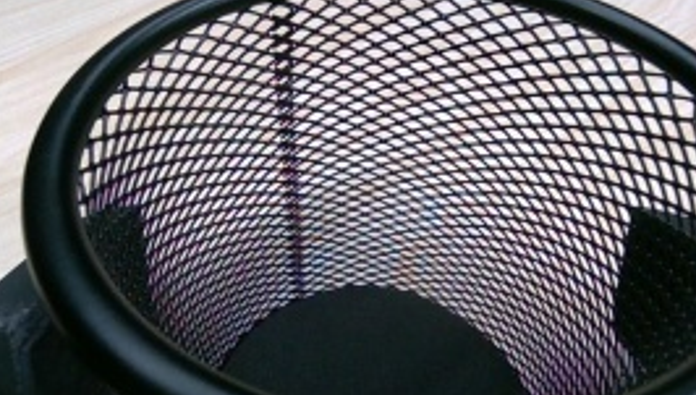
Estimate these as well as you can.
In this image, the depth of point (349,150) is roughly 135 millimetres.
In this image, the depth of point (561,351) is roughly 121 millimetres.
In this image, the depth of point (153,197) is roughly 100 millimetres.
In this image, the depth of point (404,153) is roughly 136 millimetres.
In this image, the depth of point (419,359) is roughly 143 millimetres.
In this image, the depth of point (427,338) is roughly 149 millimetres.
